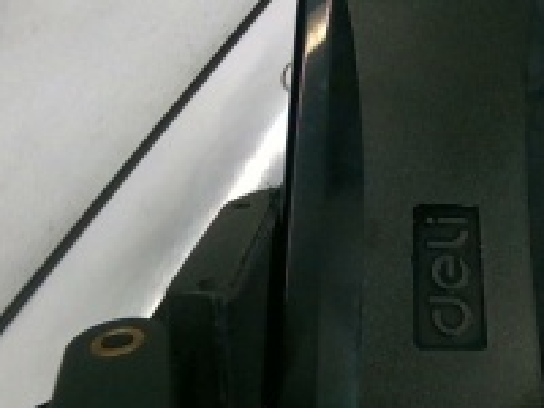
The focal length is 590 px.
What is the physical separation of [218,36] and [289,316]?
0.500 feet

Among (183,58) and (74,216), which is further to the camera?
(183,58)

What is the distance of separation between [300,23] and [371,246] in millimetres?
35

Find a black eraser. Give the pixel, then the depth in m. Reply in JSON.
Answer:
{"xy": [442, 183], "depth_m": 0.077}

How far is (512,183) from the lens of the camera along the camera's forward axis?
76mm

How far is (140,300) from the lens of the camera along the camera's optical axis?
0.163 metres

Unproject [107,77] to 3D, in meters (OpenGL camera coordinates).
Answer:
(-0.051, 0.041, -0.202)

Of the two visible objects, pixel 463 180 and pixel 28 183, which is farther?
pixel 28 183

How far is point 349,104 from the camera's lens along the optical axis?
82 mm

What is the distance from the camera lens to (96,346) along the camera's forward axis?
0.068 m

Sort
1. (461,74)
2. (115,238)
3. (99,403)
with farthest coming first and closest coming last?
(115,238)
(461,74)
(99,403)

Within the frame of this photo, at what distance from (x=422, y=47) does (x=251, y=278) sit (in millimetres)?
41

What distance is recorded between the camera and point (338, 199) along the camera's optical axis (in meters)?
0.078

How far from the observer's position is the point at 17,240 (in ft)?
0.581

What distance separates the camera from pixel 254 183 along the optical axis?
0.177 meters

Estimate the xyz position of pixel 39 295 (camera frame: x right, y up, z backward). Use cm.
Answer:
(-5.9, -2.3, -16.6)

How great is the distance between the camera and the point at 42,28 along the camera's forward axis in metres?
0.213

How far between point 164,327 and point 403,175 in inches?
1.40
